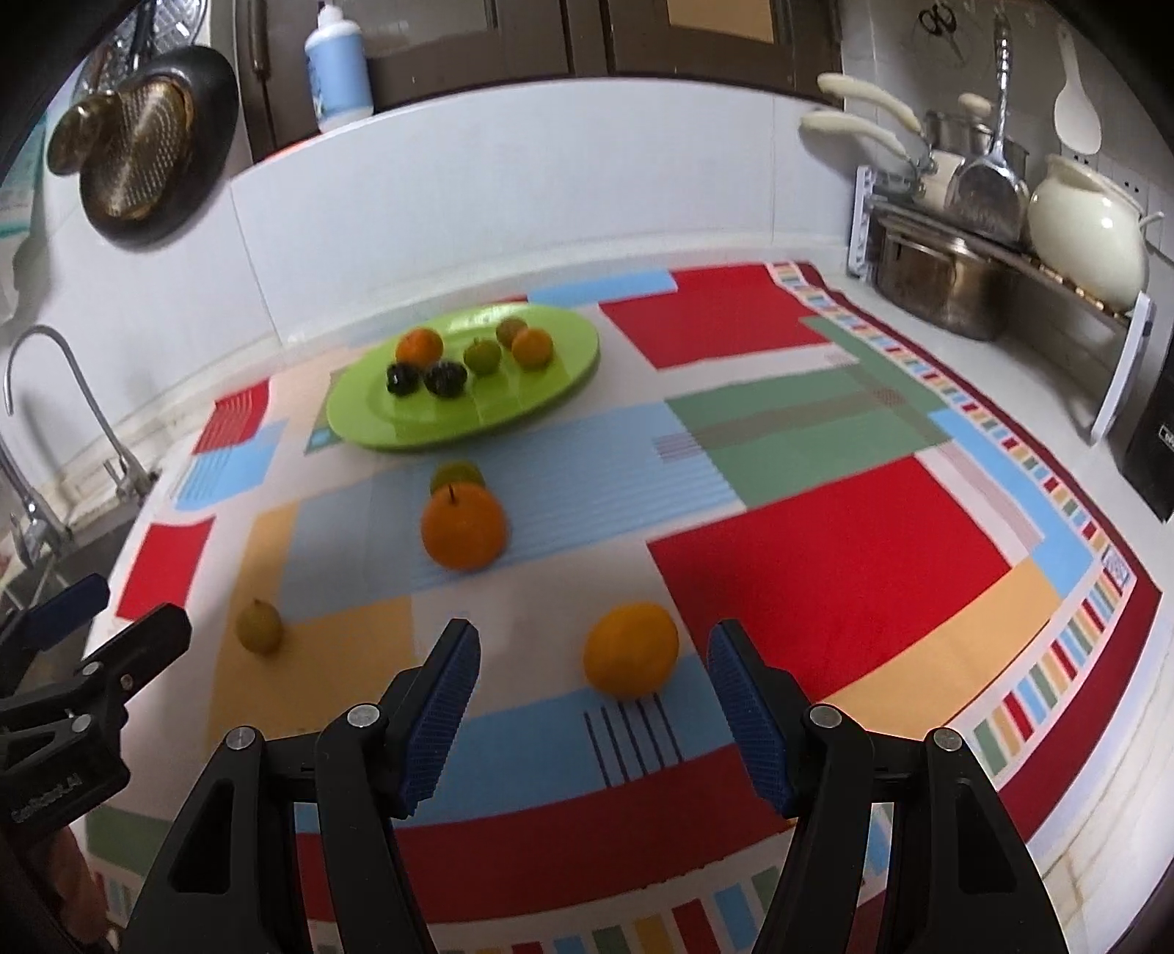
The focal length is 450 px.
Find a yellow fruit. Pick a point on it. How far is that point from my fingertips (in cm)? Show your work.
Where the fingertips would meet: at (597, 629), depth ~ 12.9 cm
Yellow fruit: at (629, 654), depth ~ 14.3 cm
Ahead = object depth - fingertip depth = 14.3 - 12.9 = 1.4 cm
Right of the fingertips ~ 1.1 cm
Down from the fingertips ~ 1.3 cm
Straight-line distance = sqrt(ahead**2 + right**2 + down**2) = sqrt(1.4**2 + 1.1**2 + 1.3**2) = 2.2 cm
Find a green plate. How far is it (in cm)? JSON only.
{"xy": [365, 415], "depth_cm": 29.9}
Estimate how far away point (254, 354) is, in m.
0.37
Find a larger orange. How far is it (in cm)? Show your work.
Location: (462, 525)
Opposite edges: (464, 483), (464, 571)
Size in the image = 571 - 483 = 88 px
Physical size ~ 3.9 cm
Distance from the camera = focal length * physical size / size in the image = 450 * 3.9 / 88 = 19.9 cm
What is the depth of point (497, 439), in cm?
27.8
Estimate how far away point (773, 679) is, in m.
0.09
